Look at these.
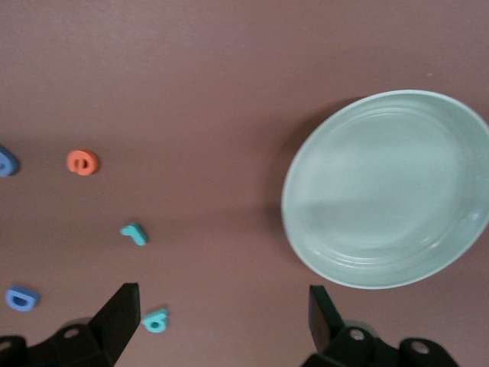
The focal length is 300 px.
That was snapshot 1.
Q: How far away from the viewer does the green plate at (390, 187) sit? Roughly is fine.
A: 29 cm
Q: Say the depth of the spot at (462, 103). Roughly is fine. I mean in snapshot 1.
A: 26 cm
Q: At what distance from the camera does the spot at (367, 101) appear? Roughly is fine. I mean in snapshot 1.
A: 24 cm
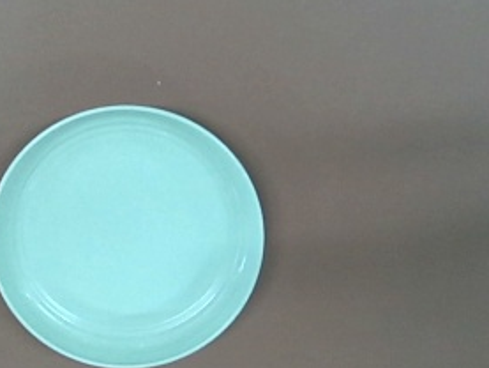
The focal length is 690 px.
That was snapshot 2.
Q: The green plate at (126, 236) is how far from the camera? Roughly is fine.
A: 50 cm
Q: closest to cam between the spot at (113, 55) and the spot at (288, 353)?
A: The spot at (113, 55)
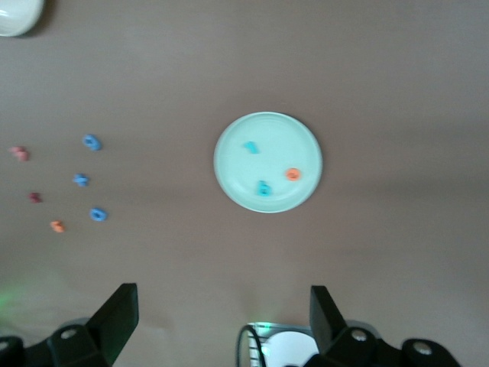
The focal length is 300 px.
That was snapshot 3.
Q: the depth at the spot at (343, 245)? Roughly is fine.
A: 62 cm
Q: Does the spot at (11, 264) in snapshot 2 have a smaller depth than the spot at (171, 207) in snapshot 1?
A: No
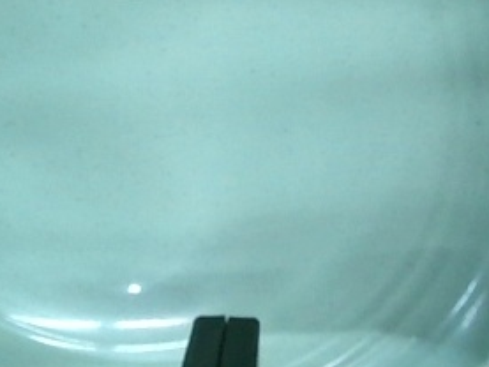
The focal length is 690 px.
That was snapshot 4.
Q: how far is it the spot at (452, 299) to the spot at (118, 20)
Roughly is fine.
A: 10 cm
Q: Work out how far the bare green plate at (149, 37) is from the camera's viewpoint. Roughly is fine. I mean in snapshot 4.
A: 14 cm
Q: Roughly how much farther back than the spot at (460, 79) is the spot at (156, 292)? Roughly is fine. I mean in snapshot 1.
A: 9 cm
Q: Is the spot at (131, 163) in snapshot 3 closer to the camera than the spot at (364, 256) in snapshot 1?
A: No
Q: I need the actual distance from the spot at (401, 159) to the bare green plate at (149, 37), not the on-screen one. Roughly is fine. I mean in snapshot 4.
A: 6 cm
